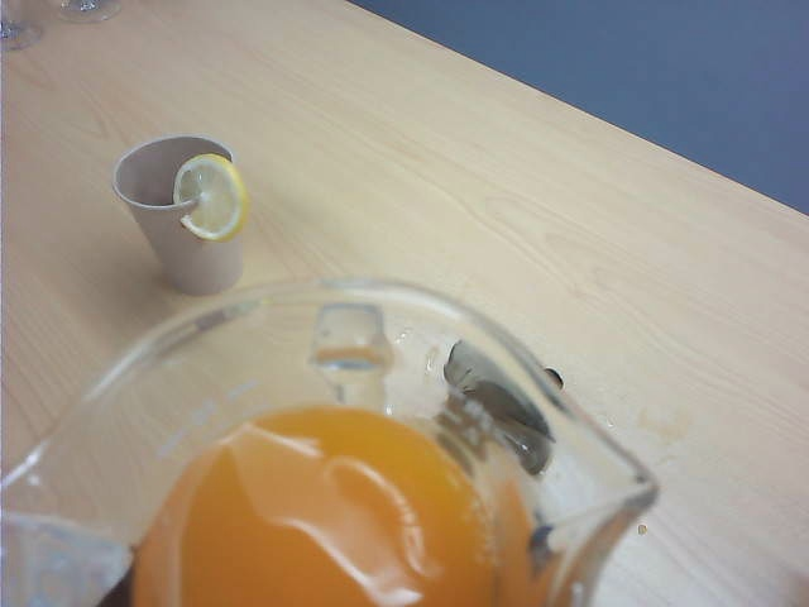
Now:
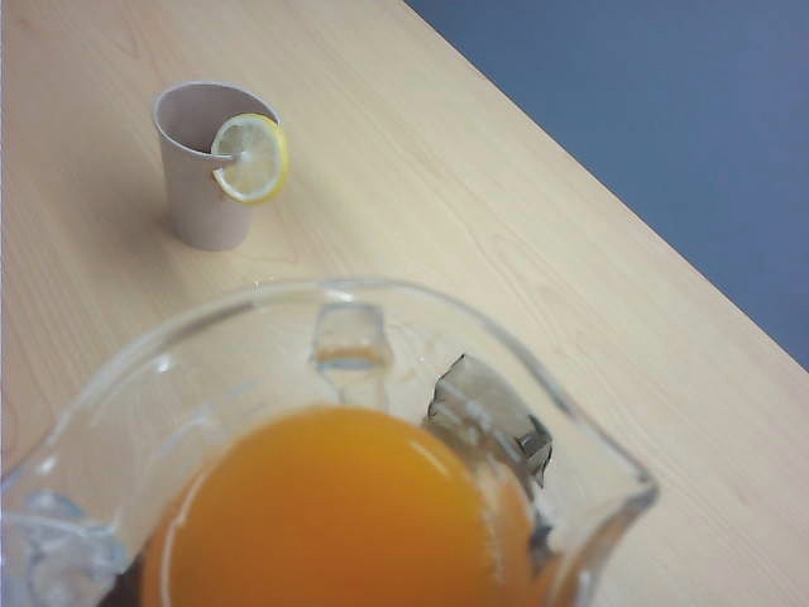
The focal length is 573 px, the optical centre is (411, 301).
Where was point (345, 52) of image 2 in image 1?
[300, 68]
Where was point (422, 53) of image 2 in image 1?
[376, 44]
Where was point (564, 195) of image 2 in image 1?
[550, 137]
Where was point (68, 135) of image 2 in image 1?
[62, 227]
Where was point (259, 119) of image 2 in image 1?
[207, 158]
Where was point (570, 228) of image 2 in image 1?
[563, 167]
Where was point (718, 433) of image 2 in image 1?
[768, 328]
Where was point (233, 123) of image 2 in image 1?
[185, 169]
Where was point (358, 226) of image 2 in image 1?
[347, 230]
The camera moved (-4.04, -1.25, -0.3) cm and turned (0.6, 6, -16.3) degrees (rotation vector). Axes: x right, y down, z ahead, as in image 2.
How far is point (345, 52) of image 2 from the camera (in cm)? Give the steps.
In image 1: (300, 68)
Lens distortion: small
With the camera's turn undone = (300, 68) rotated by (-0.6, -6, 16.3) degrees = (309, 40)
Parallax in x = 309 - 345 = -36 px
Pixels from centre = 309 - 411 = -102 px
Depth = (focal length * move right - pixels from centre * move ahead) / parallax = (573 * (-4.04) - (-102) * (-0.3)) / (-36) = (-2314.92 - 30.6) / (-36) = -2345.52 / (-36) = 65.2 cm
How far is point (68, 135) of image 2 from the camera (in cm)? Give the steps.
In image 1: (62, 227)
Lens distortion: small
With the camera's turn undone = (62, 227) rotated by (-0.6, -6, 16.3) degrees = (13, 118)
Parallax in x = 13 - 68 = -55 px
Pixels from centre = 13 - 411 = -398 px
Depth = (focal length * move right - pixels from centre * move ahead) / parallax = (573 * (-4.04) - (-398) * (-0.3)) / (-55) = (-2314.92 - 119.4) / (-55) = -2434.32 / (-55) = 44.3 cm
